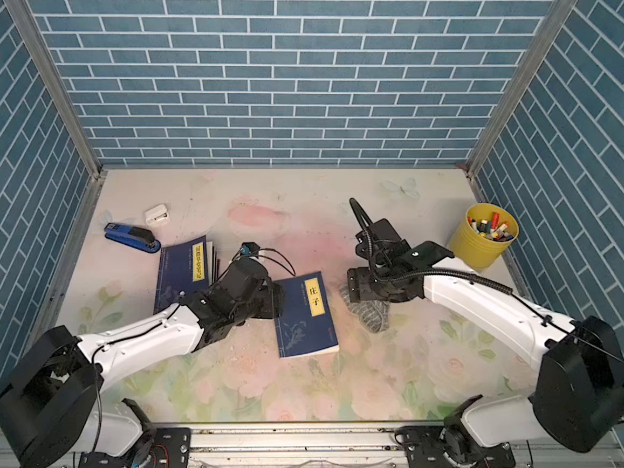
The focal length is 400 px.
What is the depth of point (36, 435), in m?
0.42
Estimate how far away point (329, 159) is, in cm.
126.4
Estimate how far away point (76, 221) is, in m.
1.16
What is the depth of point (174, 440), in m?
0.76
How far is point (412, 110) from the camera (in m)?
1.12
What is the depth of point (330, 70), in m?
1.01
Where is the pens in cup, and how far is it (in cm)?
(492, 229), 95.9 cm
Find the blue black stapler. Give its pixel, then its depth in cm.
(142, 238), 102.0 cm
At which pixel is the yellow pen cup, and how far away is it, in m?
(468, 247), 0.916 m
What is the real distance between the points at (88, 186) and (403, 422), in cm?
106.9
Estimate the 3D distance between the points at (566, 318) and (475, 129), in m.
0.83
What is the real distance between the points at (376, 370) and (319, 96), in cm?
69.6
